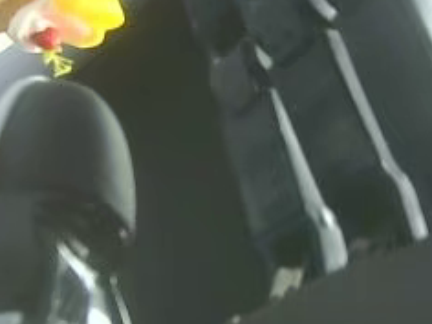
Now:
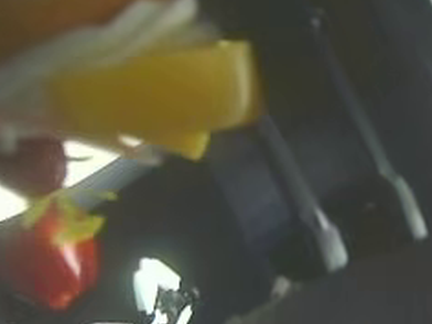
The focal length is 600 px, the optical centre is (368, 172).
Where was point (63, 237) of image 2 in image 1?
out of view
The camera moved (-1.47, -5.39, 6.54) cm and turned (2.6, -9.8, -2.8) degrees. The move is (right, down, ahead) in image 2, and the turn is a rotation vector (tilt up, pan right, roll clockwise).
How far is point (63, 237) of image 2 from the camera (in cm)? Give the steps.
Match in image 1: out of view, so can't triangulate
Depth by eye ≈ 41.4 cm
